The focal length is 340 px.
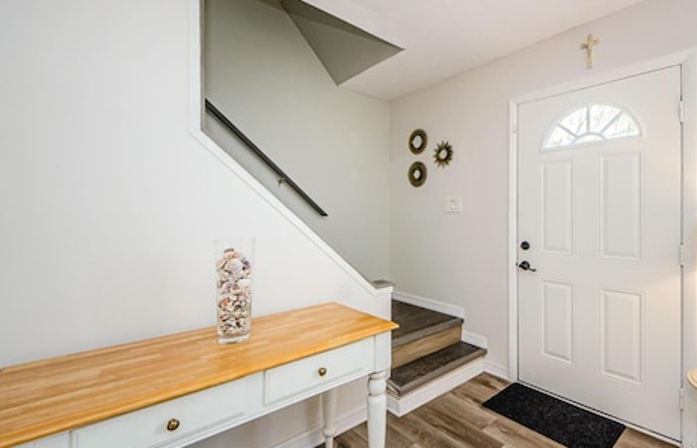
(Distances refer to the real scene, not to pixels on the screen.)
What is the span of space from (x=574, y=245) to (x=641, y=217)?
0.40 meters

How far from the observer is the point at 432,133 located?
115 inches

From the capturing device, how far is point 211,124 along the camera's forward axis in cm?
239

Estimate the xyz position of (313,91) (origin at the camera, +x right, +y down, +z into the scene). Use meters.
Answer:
(-0.28, -1.18, 2.98)

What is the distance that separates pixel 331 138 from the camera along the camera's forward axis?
308cm

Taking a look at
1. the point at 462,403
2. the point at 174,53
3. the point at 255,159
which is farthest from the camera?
the point at 255,159

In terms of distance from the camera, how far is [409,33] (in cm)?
215

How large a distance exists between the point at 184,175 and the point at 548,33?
2306 mm

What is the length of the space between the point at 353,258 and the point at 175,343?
199 centimetres

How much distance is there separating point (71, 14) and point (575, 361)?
302 centimetres

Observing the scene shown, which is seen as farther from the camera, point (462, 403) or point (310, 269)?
point (462, 403)

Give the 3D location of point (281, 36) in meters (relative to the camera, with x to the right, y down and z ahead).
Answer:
(-0.53, -1.58, 2.86)

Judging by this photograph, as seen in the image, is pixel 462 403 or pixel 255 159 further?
pixel 255 159

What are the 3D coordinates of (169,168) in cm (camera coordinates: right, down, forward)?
(-71, -23, 147)

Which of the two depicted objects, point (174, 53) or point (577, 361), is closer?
point (174, 53)

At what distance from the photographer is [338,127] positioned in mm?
3112

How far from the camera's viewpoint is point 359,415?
207cm

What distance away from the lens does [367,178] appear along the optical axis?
3303 millimetres

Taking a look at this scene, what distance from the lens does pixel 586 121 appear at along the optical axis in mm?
1900

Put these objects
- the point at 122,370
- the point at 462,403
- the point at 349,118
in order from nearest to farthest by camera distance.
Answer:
the point at 122,370 → the point at 462,403 → the point at 349,118

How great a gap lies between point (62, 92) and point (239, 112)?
1.42 m

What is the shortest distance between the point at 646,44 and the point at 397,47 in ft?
4.98

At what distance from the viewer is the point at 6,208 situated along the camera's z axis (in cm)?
124
